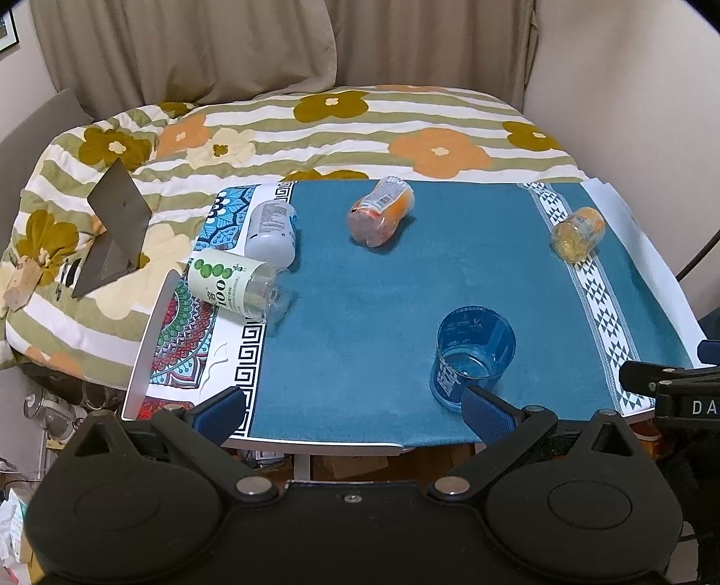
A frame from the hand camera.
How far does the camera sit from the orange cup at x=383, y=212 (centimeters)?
37.2 centimetres.
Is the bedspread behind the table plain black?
No, it's striped with flowers.
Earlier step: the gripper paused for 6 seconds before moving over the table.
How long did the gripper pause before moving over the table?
The gripper paused for 6 seconds.
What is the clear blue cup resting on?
The clear blue cup is on the blue cloth covering the table.
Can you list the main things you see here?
Cups or bottles, a cloth-covered table, a bed, curtains, a gripper.
